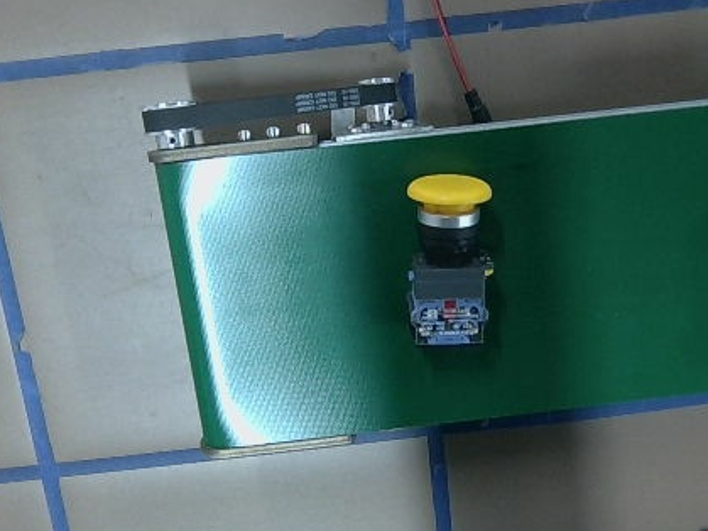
When point 693,244 and point 2,438 are compared by distance to the camera, the closer is point 693,244.
In camera coordinates, point 695,457 has a depth of 48.9 cm.
Checking point 582,16 against point 440,464, the farther from the camera turns out to be point 440,464.
Seen from the camera, point 482,98 lies at a depth of 43.5 cm.
The camera is separated from point 528,313 by 39.1 cm.
The vector from point 695,457 to point 440,464 has a length of 16.3 cm.
